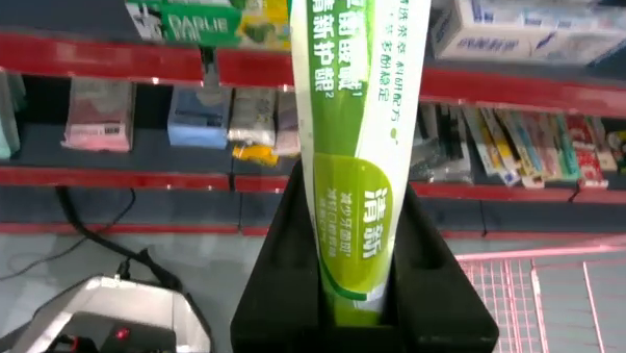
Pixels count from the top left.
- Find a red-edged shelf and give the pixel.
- (525, 93)
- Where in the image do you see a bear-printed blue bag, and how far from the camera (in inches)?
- Not in the image.
